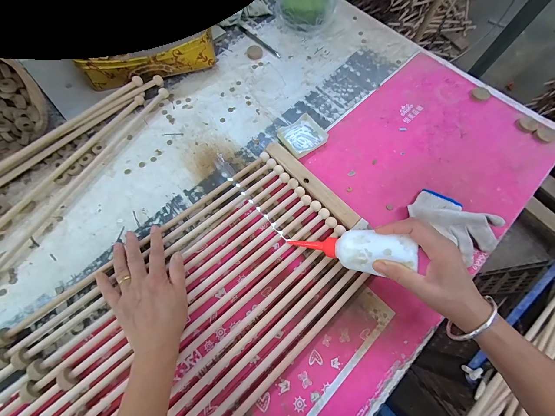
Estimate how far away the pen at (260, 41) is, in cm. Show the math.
Edges: (237, 25), (281, 57)
Actual size across the view ≈ 13.0 cm
Size in pixels = sqrt((281 - 237)^2 + (57 - 25)^2) = 54 px
Focal length ≈ 250 px
Depth = focal length * actual size / size in pixels = 250 * 13.0 / 54 = 60.2 cm
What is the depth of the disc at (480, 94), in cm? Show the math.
Edges: (470, 94), (491, 94)
Actual size across the view ≈ 4.4 cm
Size in pixels = 491 - 470 = 21 px
Depth = focal length * actual size / size in pixels = 250 * 4.4 / 21 = 52.4 cm
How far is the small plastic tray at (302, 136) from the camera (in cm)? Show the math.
Edges: (286, 147), (319, 126)
Actual size across the view ≈ 7.9 cm
Size in pixels = sqrt((319 - 286)^2 + (147 - 126)^2) = 39 px
Depth = focal length * actual size / size in pixels = 250 * 7.9 / 39 = 50.6 cm
